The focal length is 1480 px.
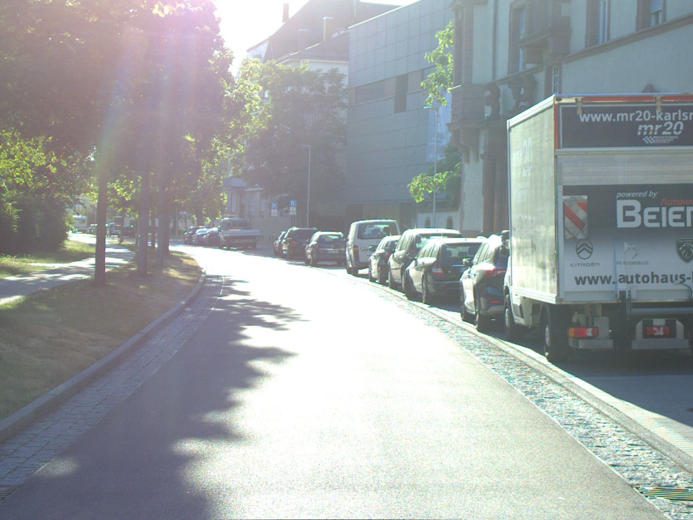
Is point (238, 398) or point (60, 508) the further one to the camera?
point (238, 398)

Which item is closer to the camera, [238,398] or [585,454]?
[585,454]

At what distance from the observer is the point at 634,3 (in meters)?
40.5

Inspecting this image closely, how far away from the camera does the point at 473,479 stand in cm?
944

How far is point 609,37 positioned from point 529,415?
104 ft

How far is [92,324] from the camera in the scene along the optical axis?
20690 millimetres

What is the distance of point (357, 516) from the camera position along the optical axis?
819 centimetres

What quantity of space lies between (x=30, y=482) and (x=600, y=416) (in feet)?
18.4

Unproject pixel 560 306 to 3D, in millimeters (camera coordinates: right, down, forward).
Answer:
(2500, 543, 17390)

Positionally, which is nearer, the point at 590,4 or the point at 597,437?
the point at 597,437

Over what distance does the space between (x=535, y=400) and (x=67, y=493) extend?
6098 mm

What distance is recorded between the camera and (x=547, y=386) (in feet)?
51.1

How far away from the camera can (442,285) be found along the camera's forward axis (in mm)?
32278

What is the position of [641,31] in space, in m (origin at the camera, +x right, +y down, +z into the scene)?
(7.94, -6.10, 40.00)

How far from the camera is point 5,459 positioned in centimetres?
1043

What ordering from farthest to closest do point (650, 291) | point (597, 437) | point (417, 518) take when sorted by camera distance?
point (650, 291) > point (597, 437) > point (417, 518)

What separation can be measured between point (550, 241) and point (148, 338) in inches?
218

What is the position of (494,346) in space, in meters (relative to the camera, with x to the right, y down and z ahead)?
(2.07, 1.20, 20.79)

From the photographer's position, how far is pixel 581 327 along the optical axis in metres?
17.6

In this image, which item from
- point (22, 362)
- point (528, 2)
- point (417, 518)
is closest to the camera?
point (417, 518)

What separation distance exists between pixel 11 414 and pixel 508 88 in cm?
4061

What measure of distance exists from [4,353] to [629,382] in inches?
261

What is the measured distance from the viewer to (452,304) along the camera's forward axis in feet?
104
